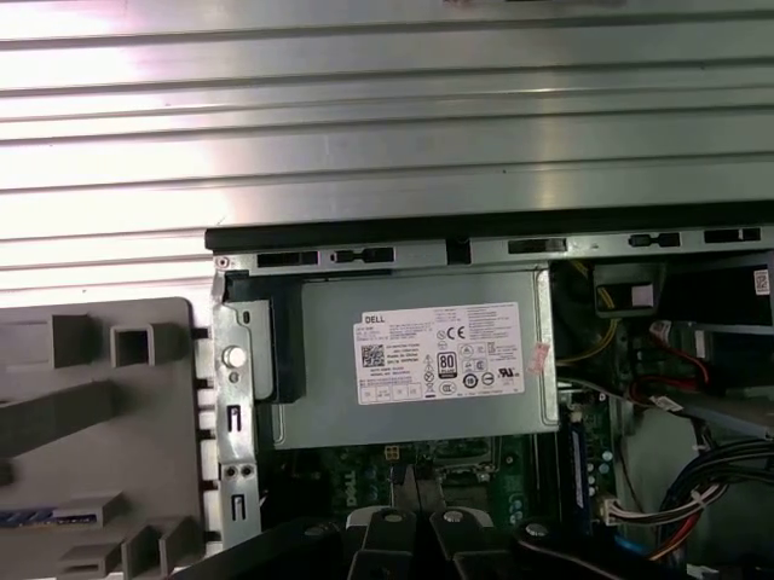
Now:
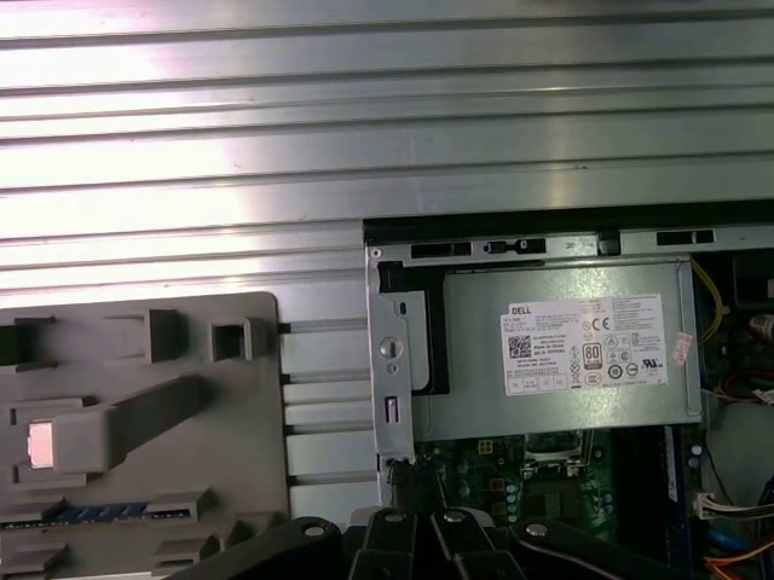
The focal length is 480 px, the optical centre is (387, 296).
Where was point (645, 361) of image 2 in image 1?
[501, 371]
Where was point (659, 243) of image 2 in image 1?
[511, 251]
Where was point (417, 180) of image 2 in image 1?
[333, 185]
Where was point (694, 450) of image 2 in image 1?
[605, 456]
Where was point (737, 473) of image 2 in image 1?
[651, 478]
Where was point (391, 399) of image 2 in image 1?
[233, 408]
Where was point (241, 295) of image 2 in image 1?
[154, 300]
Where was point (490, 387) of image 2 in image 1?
[343, 396]
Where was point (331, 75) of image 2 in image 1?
[248, 80]
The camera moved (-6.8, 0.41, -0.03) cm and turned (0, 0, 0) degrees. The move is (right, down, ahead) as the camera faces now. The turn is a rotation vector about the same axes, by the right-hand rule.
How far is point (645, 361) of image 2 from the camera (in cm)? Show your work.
In image 1: (501, 371)
Lens distortion: small
Corrected for the turn = (501, 371) rotated by (0, 0, 0) degrees = (501, 371)
Shift in x = 501 - 645 = -144 px
Pixels from centre = 501 - 387 = 114 px
Depth = (focal length * move right - pixels from centre * move ahead) / shift = (480 * (-6.8) - 114 * (-0.03)) / (-144) = (-3264 - (-3.42)) / (-144) = -3260.58 / (-144) = 22.6 cm
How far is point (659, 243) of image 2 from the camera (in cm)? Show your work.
In image 1: (511, 251)
Lens distortion: small
Corrected for the turn = (511, 251) rotated by (0, 0, 0) degrees = (511, 251)
Shift in x = 511 - 659 = -148 px
Pixels from centre = 511 - 387 = 124 px
Depth = (focal length * move right - pixels from centre * move ahead) / shift = (480 * (-6.8) - 124 * (-0.03)) / (-148) = (-3264 - (-3.72)) / (-148) = -3260.28 / (-148) = 22.0 cm
